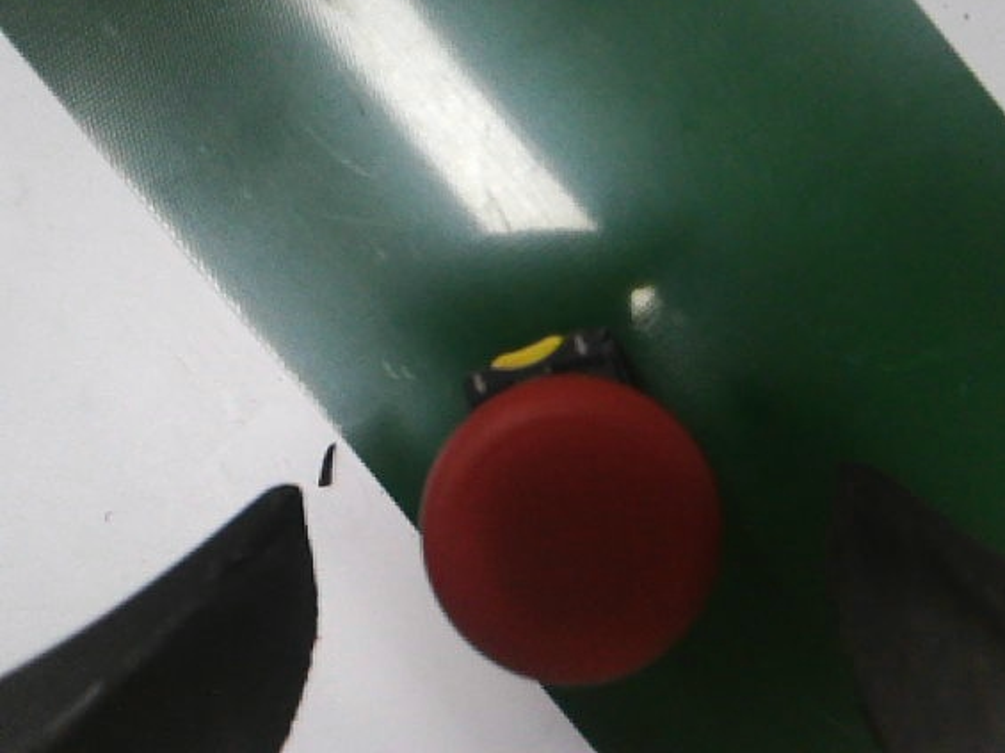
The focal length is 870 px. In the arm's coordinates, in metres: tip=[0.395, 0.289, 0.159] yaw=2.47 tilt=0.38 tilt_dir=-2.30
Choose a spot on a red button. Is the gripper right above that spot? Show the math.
Red button: pixel (571, 511)
Going straight down, the gripper lands at: (585, 540)
Gap right in the image: about -0.002 m
Gap up in the image: about 0.004 m
Image right, in the arm's axes = (cos(yaw), sin(yaw)) = (cos(2.47), sin(2.47)) = (-0.783, 0.622)
Image up, in the arm's axes = (-sin(yaw), cos(yaw)) = (-0.622, -0.783)
Move = gap right * image right + gap up * image up = -0.002 * (-0.783, 0.622) + 0.004 * (-0.622, -0.783) = (-0.001, -0.004) m
Goal = tip + move = (0.395, 0.289) + (-0.001, -0.004) = (0.394, 0.285) m
Distance to move = sqrt((-0.001)^2 + (-0.004)^2) = 0.004 m
Lined up (within 0.02 m)? 0.004 < 0.02, so yes
